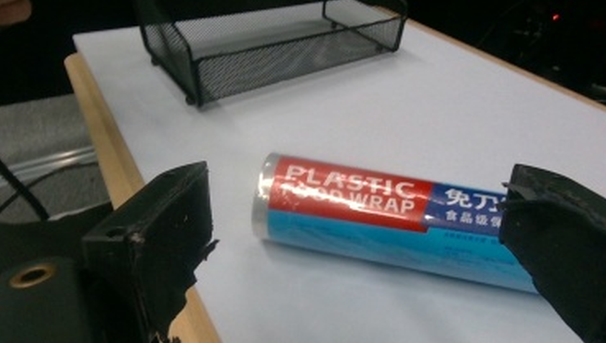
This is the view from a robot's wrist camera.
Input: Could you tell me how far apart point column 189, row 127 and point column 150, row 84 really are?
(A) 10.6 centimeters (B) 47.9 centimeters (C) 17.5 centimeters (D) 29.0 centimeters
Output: A
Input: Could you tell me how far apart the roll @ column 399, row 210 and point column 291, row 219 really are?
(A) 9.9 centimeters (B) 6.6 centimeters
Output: B
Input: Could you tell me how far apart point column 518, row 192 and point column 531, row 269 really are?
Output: 1.8 centimeters
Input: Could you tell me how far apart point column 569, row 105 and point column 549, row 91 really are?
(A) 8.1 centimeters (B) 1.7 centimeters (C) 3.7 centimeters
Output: C
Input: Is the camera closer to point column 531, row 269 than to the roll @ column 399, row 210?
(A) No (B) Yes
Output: B
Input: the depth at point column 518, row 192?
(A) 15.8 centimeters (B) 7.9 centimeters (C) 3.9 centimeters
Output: B
